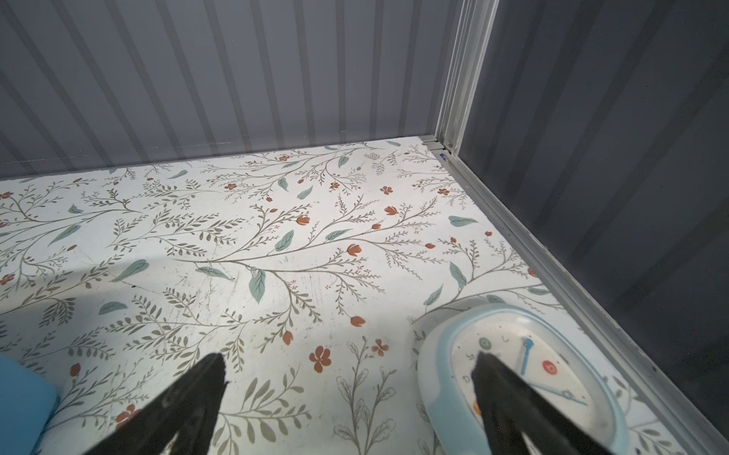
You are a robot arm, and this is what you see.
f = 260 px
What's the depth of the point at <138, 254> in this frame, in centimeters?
26.8 cm
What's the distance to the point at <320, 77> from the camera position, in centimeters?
40.1 cm
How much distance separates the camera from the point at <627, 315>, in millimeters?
246 mm
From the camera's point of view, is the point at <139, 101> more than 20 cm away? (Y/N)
Y
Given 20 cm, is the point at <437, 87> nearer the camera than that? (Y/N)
N
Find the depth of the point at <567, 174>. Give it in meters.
0.285 m
